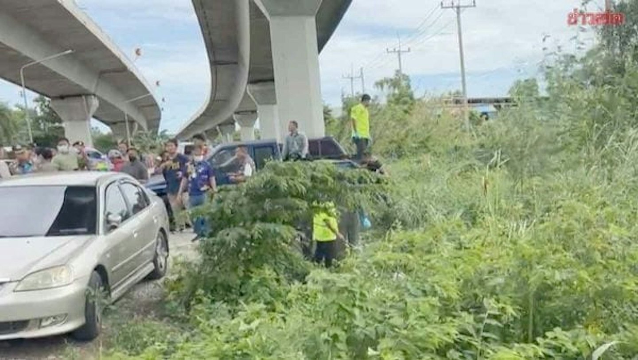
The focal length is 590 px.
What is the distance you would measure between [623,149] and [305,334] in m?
6.33

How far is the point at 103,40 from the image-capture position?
27.4 m

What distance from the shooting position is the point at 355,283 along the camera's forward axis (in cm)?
323

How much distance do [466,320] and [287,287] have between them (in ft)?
8.61

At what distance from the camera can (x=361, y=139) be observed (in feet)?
45.5

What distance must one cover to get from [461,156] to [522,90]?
272 centimetres

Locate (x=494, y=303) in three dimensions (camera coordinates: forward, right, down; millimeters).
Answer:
(2951, 874, 616)

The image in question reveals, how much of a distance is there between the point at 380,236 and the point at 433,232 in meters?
2.30

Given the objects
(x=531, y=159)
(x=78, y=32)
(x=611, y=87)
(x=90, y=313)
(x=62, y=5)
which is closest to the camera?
(x=90, y=313)

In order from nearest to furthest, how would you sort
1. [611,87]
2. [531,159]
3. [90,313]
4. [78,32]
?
[90,313] → [531,159] → [611,87] → [78,32]

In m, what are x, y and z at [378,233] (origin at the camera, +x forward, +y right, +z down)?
(7.84, 0.79, 0.71)

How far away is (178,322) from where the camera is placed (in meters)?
5.78

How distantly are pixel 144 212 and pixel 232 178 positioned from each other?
2239 mm

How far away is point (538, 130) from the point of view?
8.23 metres

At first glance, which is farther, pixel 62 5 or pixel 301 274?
pixel 62 5

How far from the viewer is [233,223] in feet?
19.2

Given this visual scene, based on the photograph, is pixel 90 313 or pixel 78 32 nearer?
pixel 90 313

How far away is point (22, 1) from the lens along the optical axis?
19.6 m

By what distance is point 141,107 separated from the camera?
57906 mm

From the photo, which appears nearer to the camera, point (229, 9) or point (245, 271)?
point (245, 271)

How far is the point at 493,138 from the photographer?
898cm

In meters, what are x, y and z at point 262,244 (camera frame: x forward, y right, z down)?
(5.75, -0.55, 0.63)

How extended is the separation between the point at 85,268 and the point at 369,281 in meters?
3.13
